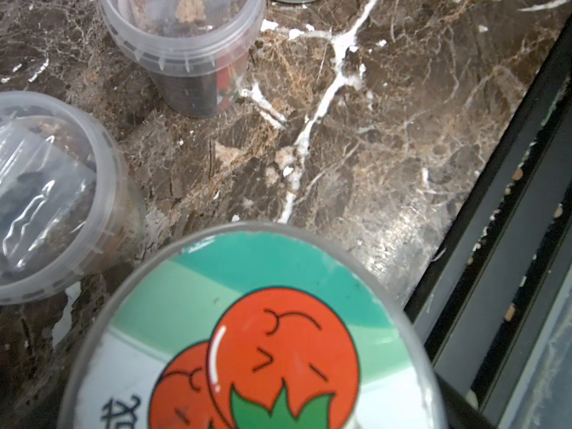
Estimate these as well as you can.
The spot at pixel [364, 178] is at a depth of 18 cm.
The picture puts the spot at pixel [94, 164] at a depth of 10 cm.
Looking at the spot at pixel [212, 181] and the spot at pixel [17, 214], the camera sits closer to the spot at pixel [17, 214].
